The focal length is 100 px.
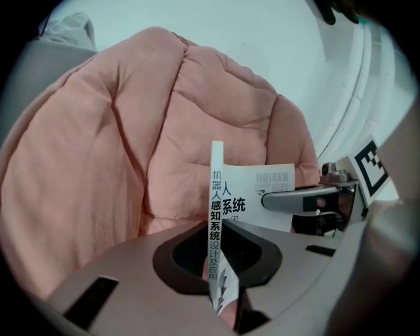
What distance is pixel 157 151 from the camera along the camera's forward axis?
0.18 m

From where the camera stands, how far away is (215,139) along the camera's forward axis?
243 mm

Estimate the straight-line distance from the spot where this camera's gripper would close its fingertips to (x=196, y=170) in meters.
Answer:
0.14

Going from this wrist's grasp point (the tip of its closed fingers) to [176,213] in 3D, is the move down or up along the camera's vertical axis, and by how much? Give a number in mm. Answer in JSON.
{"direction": "down", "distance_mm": 40}

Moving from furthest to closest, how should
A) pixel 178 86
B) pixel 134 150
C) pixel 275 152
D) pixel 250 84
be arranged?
pixel 275 152 > pixel 250 84 > pixel 178 86 > pixel 134 150

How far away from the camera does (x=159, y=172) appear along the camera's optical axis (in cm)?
18.1

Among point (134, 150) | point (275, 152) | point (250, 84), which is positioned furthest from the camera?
point (275, 152)

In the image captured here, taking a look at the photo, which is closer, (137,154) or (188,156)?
(137,154)

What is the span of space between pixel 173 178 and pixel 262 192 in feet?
0.54

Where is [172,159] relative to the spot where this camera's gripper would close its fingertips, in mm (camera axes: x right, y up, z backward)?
(-89, 75, -83)

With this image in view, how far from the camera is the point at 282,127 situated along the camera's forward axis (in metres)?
0.30

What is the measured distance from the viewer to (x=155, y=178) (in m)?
0.18

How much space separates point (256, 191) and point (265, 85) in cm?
32.0

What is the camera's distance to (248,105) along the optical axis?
232 mm

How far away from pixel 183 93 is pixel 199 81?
0.05 meters

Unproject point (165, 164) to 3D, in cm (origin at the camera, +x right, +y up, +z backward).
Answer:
(-9.2, 1.0, -18.7)

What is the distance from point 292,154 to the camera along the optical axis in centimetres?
27.3

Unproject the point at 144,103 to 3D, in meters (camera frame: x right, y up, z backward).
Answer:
(-0.103, 0.101, -0.118)

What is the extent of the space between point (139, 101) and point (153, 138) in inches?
2.46

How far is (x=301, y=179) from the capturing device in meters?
0.25

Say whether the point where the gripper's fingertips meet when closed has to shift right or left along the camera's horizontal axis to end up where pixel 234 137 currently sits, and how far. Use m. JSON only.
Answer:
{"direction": "right", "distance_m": 0.055}

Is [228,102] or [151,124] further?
[228,102]

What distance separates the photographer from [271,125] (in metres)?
0.29

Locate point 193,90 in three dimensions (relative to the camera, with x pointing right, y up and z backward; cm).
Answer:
(-4.0, 17.8, -18.7)

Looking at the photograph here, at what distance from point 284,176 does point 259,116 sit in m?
0.21

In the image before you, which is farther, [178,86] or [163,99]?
[178,86]

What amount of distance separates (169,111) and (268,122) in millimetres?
286
